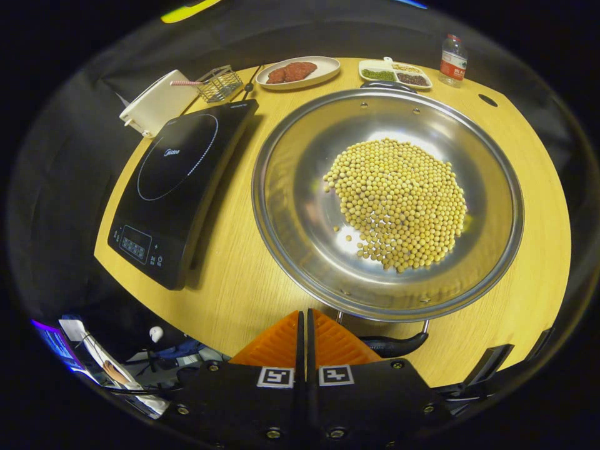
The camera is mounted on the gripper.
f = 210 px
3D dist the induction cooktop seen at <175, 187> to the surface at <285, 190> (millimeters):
163
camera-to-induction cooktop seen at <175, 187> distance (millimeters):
237
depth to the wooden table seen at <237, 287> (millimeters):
229
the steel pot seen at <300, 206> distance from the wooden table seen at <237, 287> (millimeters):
136
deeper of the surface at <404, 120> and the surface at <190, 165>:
surface at <190, 165>
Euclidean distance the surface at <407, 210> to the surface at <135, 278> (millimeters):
460
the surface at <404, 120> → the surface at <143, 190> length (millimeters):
415
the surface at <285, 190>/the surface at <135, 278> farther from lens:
surface at <135, 278>
